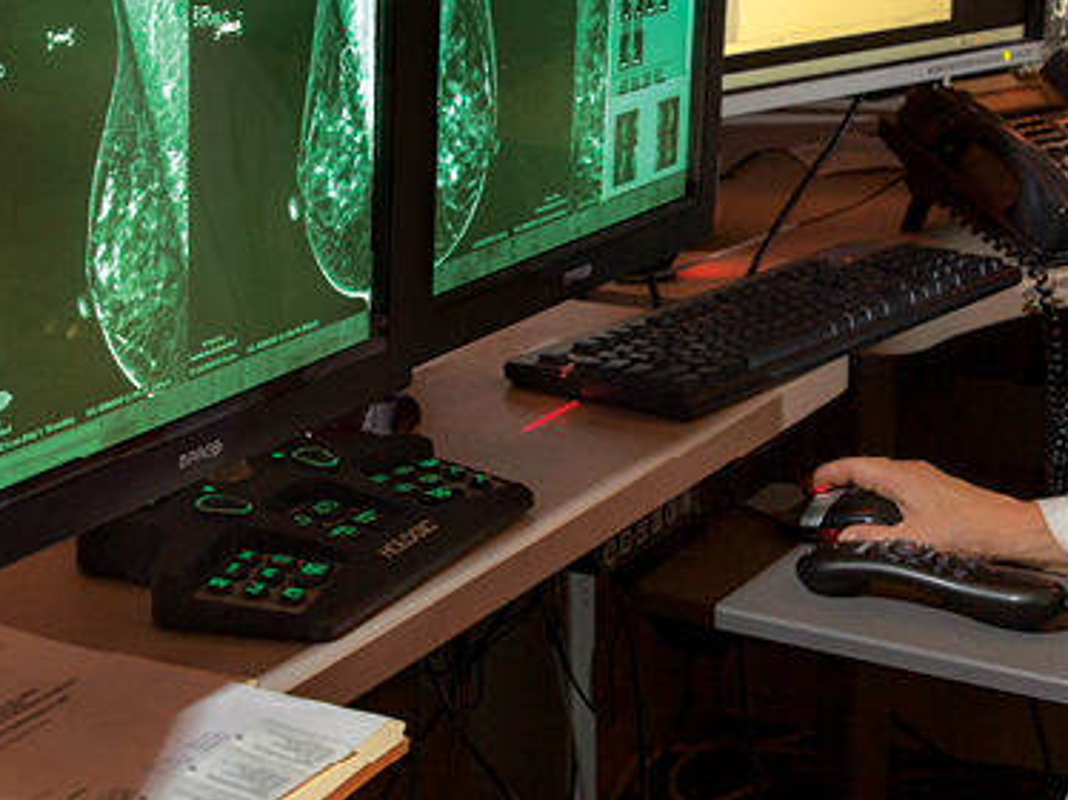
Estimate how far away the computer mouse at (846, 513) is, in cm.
176.2
